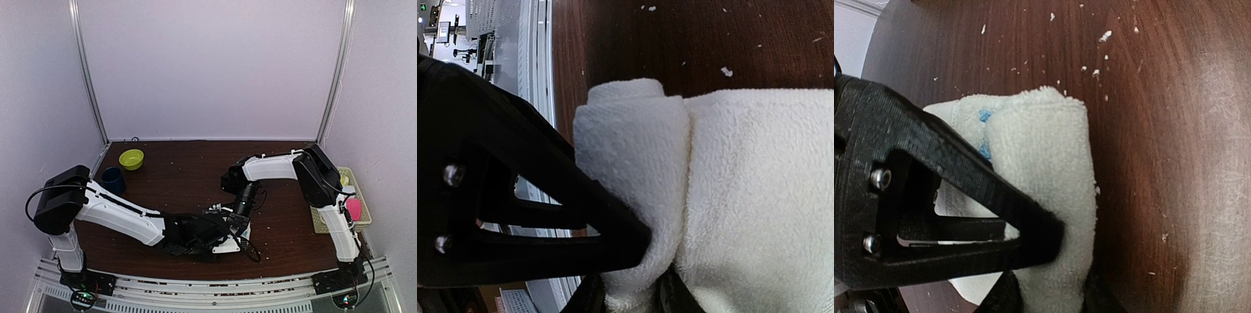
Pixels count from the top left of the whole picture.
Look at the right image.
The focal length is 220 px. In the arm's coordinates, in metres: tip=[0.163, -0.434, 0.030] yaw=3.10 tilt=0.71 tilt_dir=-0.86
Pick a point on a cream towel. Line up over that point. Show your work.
Cream towel: pixel (1042, 150)
Spot straight below the gripper: (1050, 276)
Offset right in the picture ≈ 0.008 m (measured in the arm's xy plane; from this camera angle, the point appears left of the landing spot)
Offset up in the picture ≈ 0.056 m
Picture right, in the arm's axes = (cos(yaw), sin(yaw)) = (cos(3.10), sin(3.10)) = (-0.999, 0.042)
Picture up, in the arm's axes = (-sin(yaw), cos(yaw)) = (-0.042, -0.999)
Move = offset right × picture right + offset up × picture up = 0.008 × (-0.999, 0.042) + 0.056 × (-0.042, -0.999) = (-0.010, -0.056) m
Target = tip + move = (0.163, -0.434) + (-0.010, -0.056) = (0.153, -0.490) m
Length of the move = √((-0.010)² + (-0.056)²) = 0.057 m
Lined up before the move (within 0.02 m)? 0.057 ≥ 0.02, so no
